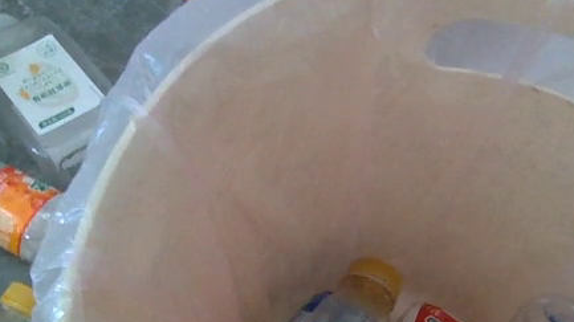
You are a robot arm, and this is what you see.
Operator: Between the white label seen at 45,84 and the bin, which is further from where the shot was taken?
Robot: The white label
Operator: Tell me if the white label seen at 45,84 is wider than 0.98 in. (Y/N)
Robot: Y
